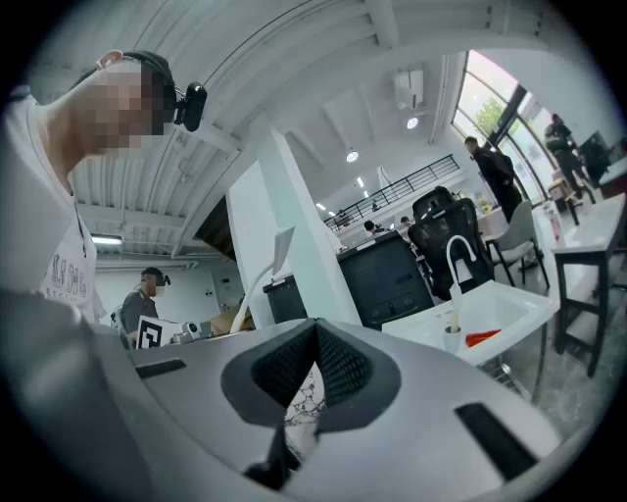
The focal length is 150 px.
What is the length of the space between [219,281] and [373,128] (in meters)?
6.768

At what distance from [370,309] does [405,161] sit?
19.877ft

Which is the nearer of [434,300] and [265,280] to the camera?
[434,300]

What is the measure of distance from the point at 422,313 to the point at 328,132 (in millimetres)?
4996

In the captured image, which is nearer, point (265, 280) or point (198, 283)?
point (265, 280)

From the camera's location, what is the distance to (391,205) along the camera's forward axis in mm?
5042

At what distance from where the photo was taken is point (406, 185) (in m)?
4.680

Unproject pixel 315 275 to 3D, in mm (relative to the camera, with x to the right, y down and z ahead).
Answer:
(10, 143, 796)

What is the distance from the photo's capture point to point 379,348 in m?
0.068

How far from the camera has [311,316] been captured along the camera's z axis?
80.5 cm

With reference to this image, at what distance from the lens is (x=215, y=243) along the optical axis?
2597 millimetres

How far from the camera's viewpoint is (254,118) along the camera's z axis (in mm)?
1183

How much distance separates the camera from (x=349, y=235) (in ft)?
18.564

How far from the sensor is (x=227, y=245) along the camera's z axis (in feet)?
8.951

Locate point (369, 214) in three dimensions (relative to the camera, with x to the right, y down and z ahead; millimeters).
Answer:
(2165, -1341, 5481)

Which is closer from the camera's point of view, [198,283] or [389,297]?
[389,297]

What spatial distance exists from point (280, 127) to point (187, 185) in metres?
1.488
